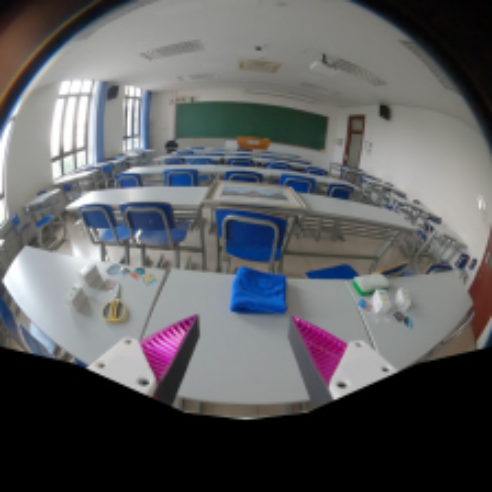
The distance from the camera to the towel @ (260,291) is 52.5 cm.
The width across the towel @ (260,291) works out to 14.9 cm.
